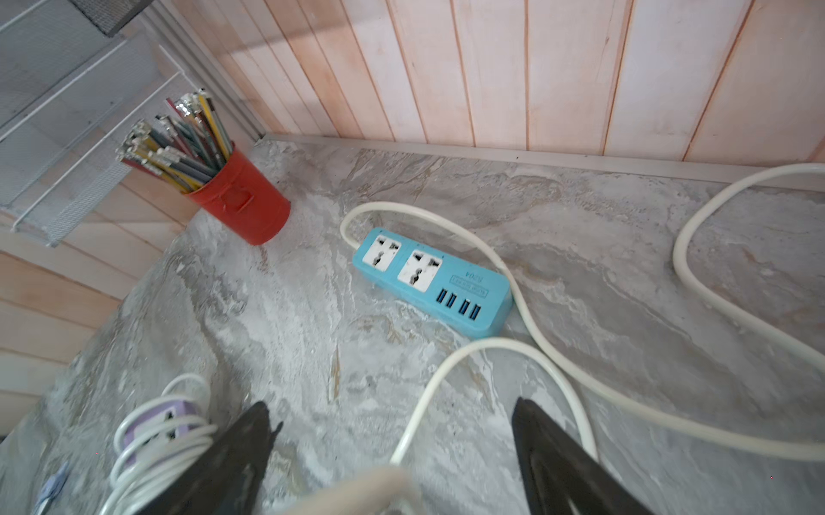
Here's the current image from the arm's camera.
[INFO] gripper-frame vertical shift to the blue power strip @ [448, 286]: down 4.9 cm
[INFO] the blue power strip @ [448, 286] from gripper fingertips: 16.7 cm
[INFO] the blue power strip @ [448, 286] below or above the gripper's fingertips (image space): above
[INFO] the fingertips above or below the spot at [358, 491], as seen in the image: above
